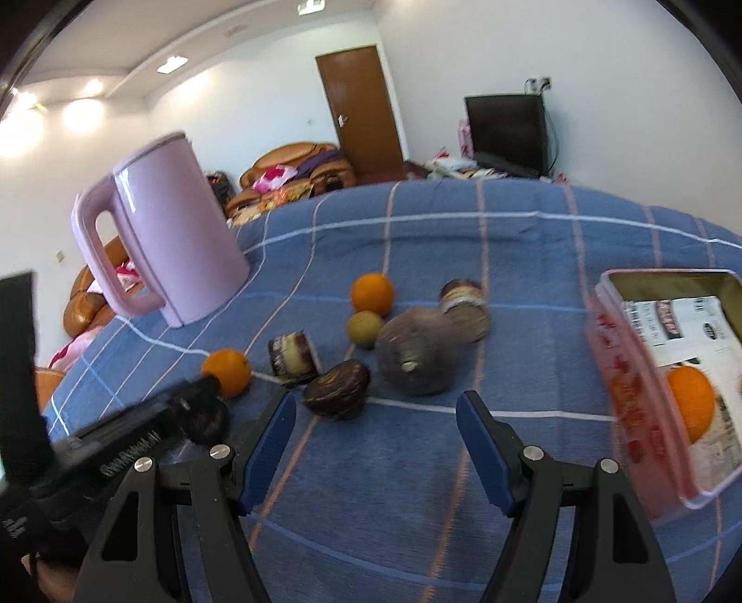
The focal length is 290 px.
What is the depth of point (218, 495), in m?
0.053
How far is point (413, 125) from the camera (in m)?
3.007
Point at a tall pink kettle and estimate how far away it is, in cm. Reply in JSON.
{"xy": [179, 241], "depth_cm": 24.9}
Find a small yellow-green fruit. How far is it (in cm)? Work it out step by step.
Pixel: (364, 325)
Opposite edges: (355, 344), (371, 311)
Size in the image = sqrt((371 - 355)^2 + (344 - 311)^2) = 37 px
Actual size ≈ 2.4 cm
Depth = focal length * actual size / size in the image = 290 * 2.4 / 37 = 18.8 cm
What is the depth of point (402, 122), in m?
3.367
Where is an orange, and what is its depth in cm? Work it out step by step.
Pixel: (372, 294)
Opposite edges: (351, 289), (394, 297)
Size in the image = sqrt((394 - 351)^2 + (297 - 289)^2) = 44 px
Actual size ≈ 3.3 cm
Depth = focal length * actual size / size in the image = 290 * 3.3 / 44 = 21.8 cm
